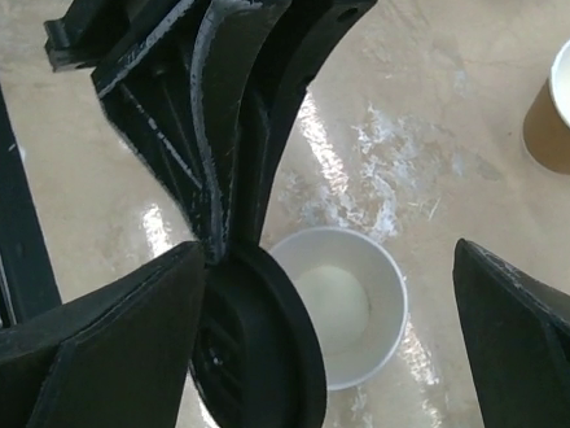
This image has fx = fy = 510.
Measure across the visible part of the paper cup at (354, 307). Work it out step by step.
Actual span: about 8.4 cm
Opposite edges: (320, 227), (380, 367)
Apparent span = sqrt((380 - 320)^2 + (367 - 227)^2) = 152 px
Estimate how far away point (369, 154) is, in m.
0.396
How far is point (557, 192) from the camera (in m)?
0.388
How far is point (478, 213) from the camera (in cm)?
38.4
